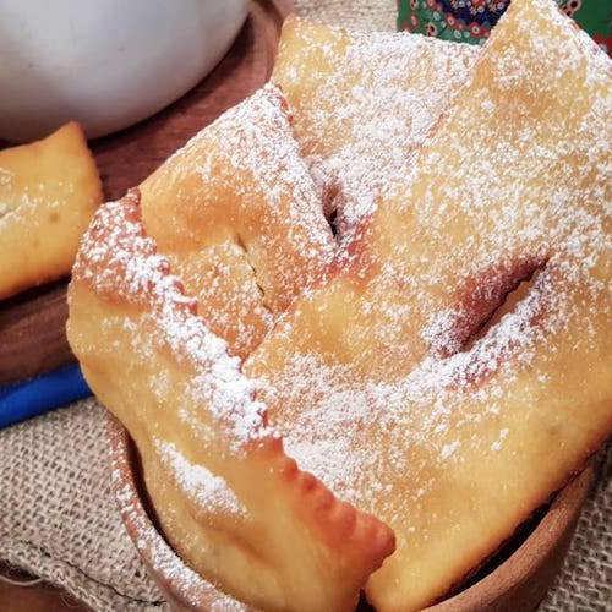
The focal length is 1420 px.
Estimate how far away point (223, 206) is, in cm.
31.5
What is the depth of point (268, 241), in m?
0.31
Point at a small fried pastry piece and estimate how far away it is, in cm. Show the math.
Pixel: (239, 220)
Opposite edges: (239, 105), (244, 355)
Apparent size = √((244 - 239)² + (355 - 105)²) = 250 px
Physical size ≈ 5.5 cm
Distance from the camera = focal length · physical size / apparent size = 1420 · 5.5 / 250 = 31.2 cm
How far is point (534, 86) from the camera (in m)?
0.28
